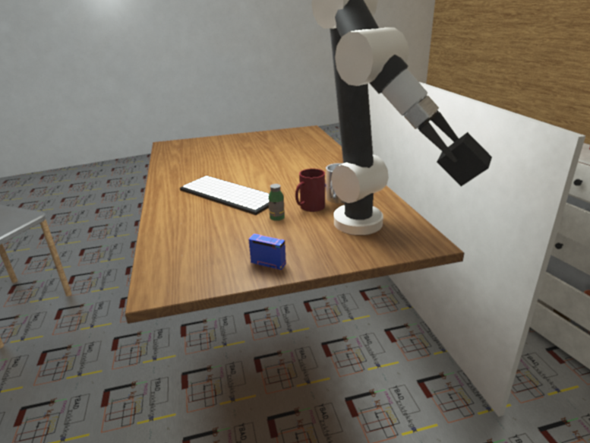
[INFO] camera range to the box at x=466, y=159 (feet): 3
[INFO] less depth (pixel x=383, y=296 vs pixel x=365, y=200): pixel x=365, y=200
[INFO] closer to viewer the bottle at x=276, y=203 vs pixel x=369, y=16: pixel x=369, y=16
